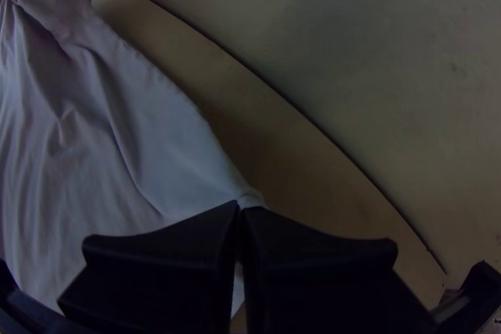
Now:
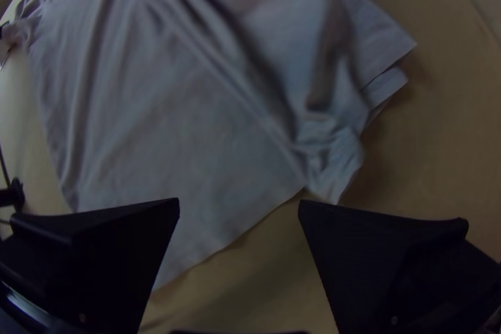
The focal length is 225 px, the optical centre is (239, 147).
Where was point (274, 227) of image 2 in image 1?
out of view
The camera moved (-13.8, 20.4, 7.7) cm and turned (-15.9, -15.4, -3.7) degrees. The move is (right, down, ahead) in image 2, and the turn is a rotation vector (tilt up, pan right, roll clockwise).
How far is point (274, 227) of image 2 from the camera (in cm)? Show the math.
Match in image 1: out of view, so can't triangulate
Depth ≈ 16.9 cm
